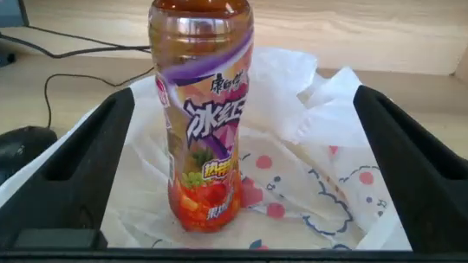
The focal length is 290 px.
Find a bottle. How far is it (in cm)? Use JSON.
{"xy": [202, 107], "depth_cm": 16.6}
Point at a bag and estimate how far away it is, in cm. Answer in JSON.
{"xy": [330, 185], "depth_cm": 27.1}
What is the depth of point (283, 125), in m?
0.23
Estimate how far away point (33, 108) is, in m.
0.41
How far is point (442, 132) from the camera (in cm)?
36.0
